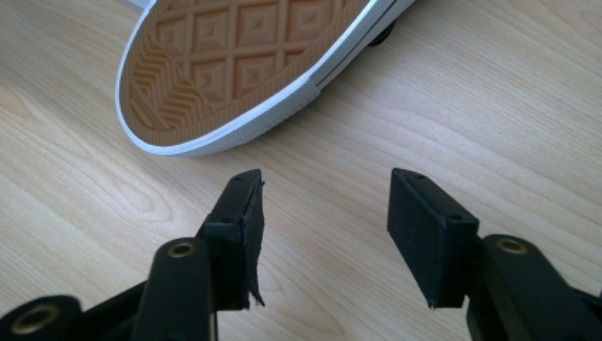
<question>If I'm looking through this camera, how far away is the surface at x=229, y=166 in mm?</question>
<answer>186</answer>
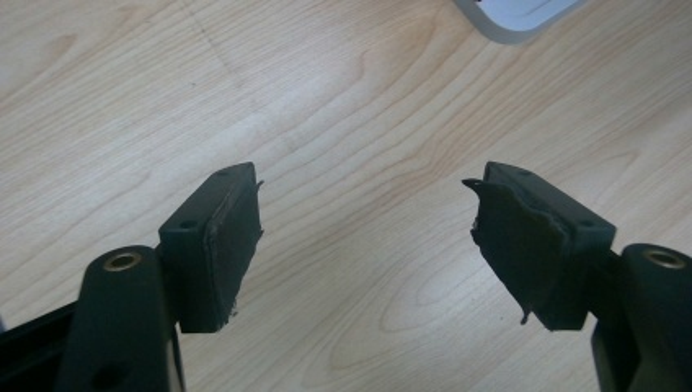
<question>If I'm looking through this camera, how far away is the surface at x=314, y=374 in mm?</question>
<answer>167</answer>
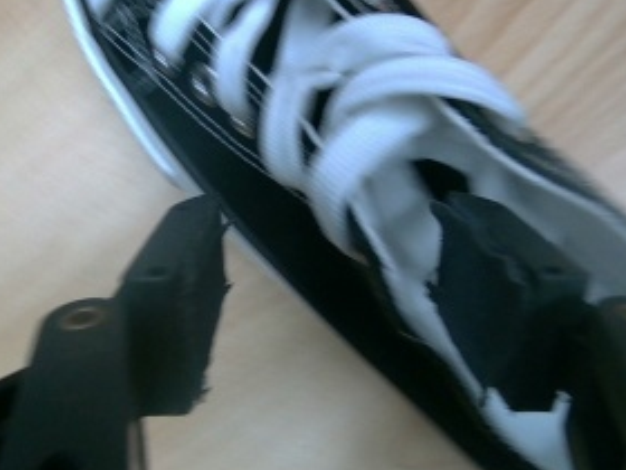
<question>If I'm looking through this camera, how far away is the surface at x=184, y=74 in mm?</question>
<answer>161</answer>
